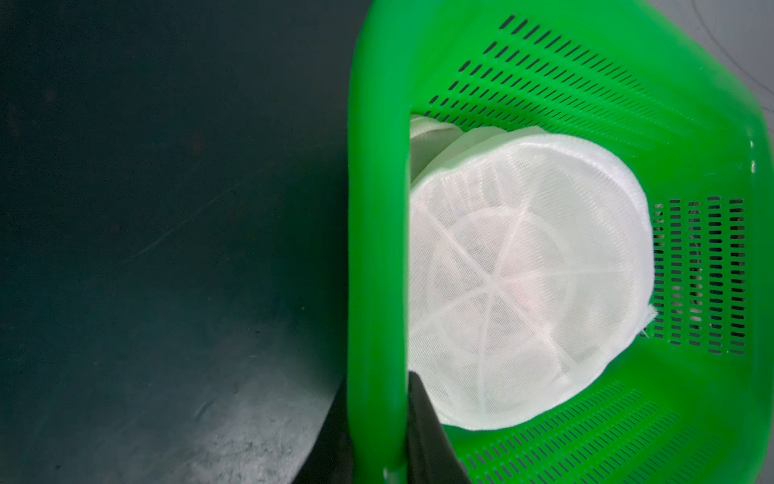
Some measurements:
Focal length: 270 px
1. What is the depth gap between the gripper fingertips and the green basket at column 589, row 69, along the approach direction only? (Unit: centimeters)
8.2
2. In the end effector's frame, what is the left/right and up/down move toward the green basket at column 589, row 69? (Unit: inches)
right: 3.8 and up: 3.7
